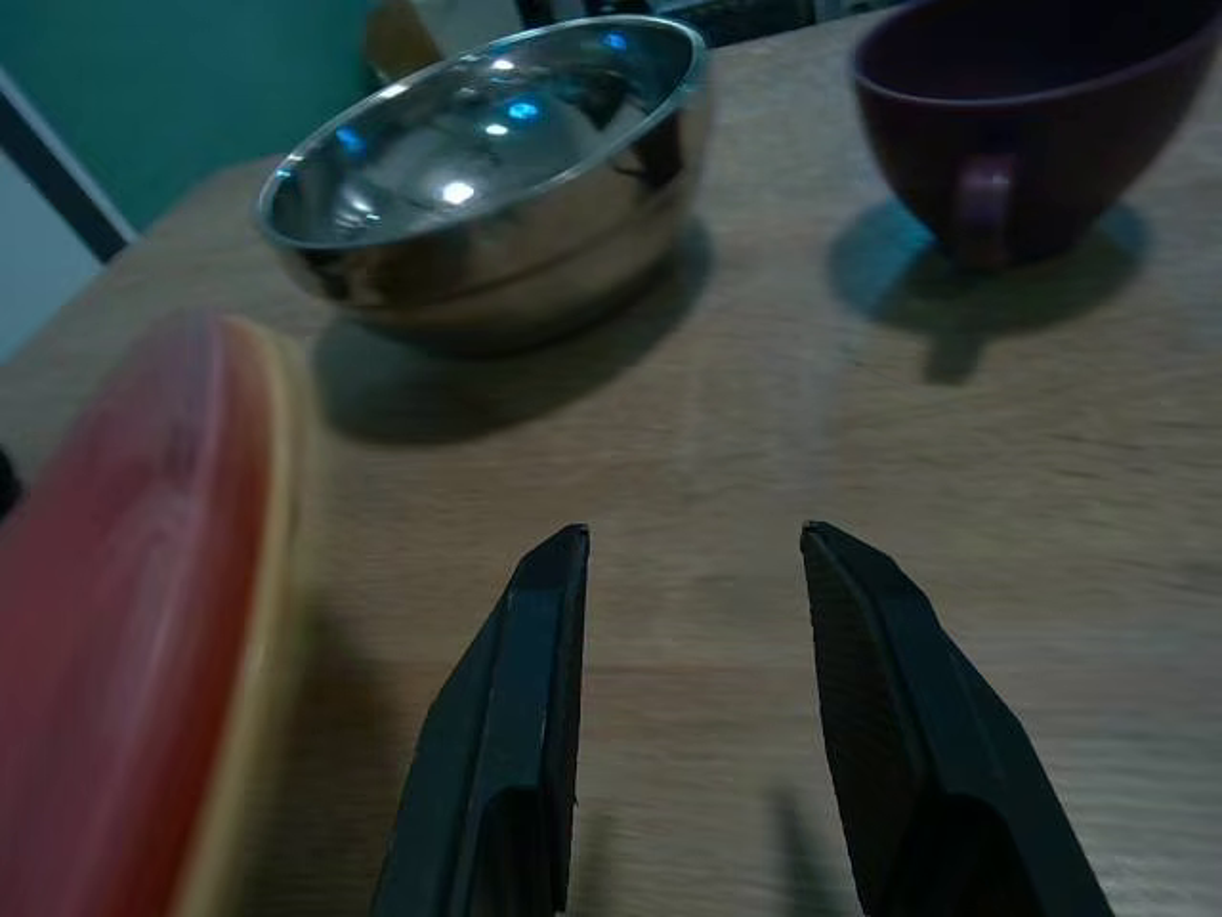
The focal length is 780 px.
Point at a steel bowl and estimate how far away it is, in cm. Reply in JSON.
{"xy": [489, 170], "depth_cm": 33.9}
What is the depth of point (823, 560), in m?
0.13
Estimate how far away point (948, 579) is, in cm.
17.9
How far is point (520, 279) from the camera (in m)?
0.25
